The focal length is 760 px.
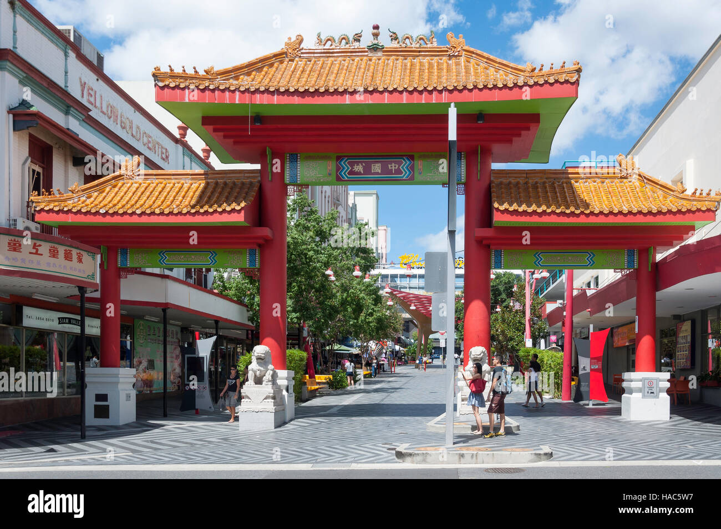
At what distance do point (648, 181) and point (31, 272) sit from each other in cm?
1458

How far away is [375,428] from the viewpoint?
681 inches

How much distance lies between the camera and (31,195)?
1769 centimetres

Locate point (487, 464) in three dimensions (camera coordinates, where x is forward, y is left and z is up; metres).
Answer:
(11.91, -1.99, -3.14)

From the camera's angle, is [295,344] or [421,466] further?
[295,344]

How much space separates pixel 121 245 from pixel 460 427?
953 centimetres

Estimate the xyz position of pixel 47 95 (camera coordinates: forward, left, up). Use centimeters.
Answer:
(2080, 857, 464)

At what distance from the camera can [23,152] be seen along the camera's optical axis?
64.6ft

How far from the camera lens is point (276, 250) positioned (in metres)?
18.6

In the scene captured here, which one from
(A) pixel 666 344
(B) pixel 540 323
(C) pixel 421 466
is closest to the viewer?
(C) pixel 421 466

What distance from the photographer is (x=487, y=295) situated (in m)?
18.1

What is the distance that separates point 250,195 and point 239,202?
0.53 metres

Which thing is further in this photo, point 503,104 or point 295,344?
point 295,344

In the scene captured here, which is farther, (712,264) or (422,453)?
(712,264)

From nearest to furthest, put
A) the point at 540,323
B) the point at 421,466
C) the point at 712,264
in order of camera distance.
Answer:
the point at 421,466 < the point at 712,264 < the point at 540,323

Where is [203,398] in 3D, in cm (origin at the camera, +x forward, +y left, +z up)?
(2247, 466, -398)

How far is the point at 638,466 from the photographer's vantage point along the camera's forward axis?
37.5ft

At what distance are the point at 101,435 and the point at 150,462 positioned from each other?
4.56 metres

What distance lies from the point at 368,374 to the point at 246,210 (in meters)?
42.4

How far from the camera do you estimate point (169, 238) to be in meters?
18.7

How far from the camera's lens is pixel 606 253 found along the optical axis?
742 inches

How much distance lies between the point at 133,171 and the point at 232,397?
21.4 feet

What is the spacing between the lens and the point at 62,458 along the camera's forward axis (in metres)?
13.2
